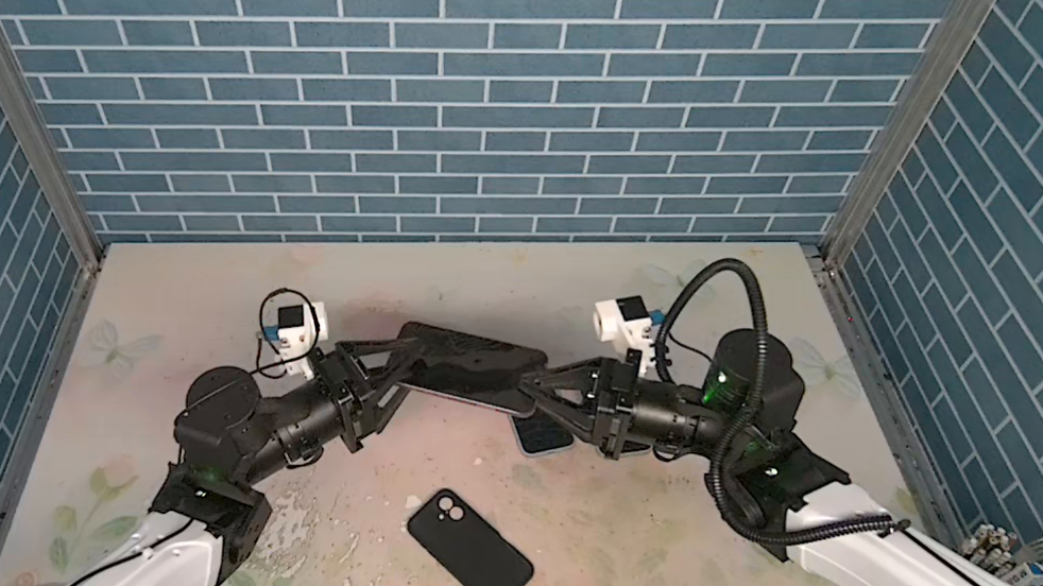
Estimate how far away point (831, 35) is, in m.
0.991
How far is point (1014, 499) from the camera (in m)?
0.900
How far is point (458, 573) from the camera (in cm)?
90.8
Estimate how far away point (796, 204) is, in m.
1.216
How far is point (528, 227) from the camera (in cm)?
124.6
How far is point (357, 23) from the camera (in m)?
0.976
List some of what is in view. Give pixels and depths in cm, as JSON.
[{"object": "black phone case", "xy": [477, 553], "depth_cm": 92.7}, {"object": "blue phone black screen", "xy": [533, 438], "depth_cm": 100.4}, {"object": "pink cup", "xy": [994, 547], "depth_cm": 73.1}]
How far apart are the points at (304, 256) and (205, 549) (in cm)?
70.2
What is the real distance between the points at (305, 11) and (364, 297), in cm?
41.4
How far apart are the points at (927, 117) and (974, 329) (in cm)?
29.9
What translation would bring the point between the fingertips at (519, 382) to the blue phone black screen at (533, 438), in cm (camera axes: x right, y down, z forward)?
4.9, 9.5, 28.4
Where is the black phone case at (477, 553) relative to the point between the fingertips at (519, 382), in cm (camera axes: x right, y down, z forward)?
-2.8, 21.9, 20.8
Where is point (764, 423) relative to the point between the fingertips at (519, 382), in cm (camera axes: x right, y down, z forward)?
17.5, 2.2, -11.7
